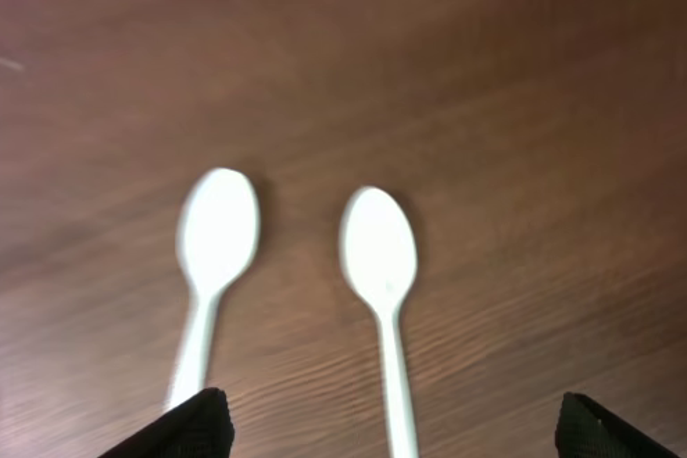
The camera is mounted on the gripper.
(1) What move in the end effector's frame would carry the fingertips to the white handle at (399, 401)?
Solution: right: 0.3 centimetres, down: 9.7 centimetres and forward: 10.6 centimetres
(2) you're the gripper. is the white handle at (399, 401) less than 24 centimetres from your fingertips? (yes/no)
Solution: yes
